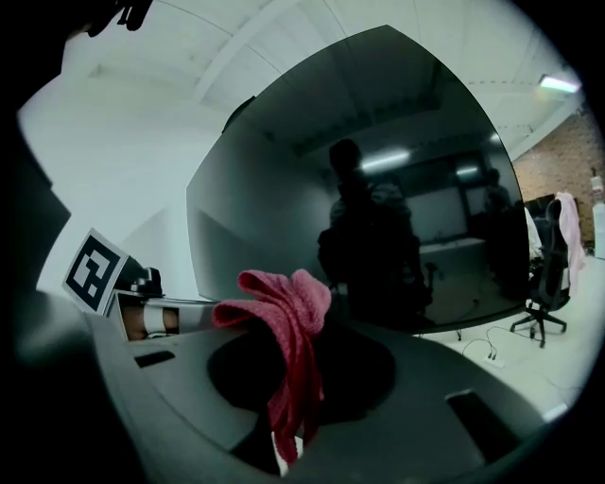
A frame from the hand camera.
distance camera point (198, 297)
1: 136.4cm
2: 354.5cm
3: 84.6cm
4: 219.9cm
3: 84.6cm
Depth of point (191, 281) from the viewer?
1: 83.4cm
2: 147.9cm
1: 83.4cm
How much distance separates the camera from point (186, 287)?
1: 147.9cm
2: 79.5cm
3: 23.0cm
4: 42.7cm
2: 79.5cm
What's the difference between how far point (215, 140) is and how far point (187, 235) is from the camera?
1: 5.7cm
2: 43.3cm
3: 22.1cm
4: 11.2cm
3: 22.1cm
